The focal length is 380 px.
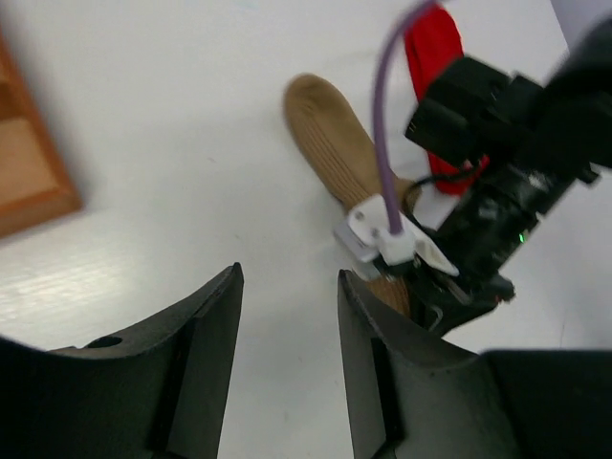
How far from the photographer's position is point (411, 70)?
46.1 centimetres

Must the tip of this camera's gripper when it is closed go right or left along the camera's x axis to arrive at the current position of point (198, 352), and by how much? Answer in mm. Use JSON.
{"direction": "left", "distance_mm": 19}

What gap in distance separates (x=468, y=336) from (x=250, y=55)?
0.387 m

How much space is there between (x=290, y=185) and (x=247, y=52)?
0.480ft

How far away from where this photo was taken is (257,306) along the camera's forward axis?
1.127 feet

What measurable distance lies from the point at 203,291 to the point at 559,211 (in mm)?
562

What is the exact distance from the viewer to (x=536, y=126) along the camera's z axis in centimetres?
22.3

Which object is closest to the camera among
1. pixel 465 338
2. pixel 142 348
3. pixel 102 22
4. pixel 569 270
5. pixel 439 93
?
pixel 142 348

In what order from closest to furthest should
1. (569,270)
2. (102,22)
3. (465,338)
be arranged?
(102,22) → (465,338) → (569,270)

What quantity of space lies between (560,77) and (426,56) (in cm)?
27.8

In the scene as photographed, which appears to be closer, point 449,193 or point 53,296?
point 53,296

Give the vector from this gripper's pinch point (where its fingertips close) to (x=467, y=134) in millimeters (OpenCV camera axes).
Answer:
(118, -85, 107)

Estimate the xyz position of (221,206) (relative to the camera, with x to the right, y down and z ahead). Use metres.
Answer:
(-0.077, -0.024, 0.348)

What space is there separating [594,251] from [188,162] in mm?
561

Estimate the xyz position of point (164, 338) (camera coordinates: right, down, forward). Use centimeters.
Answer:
(-2.9, 2.2, 7.7)

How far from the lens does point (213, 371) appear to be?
0.101 metres

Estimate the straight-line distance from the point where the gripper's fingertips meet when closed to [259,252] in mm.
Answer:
207

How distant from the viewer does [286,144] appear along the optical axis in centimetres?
38.4

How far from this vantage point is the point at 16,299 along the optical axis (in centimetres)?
27.9

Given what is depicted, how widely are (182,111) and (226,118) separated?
41mm

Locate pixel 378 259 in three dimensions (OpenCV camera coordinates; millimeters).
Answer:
(47, 18, 241)

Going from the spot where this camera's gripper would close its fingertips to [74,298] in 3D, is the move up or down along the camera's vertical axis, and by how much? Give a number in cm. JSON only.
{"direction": "down", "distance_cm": 3.5}

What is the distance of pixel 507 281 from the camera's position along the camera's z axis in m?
0.293

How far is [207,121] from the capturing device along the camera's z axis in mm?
357

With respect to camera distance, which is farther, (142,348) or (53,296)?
(53,296)

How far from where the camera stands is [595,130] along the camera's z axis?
19.6cm

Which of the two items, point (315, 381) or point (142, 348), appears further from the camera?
point (315, 381)
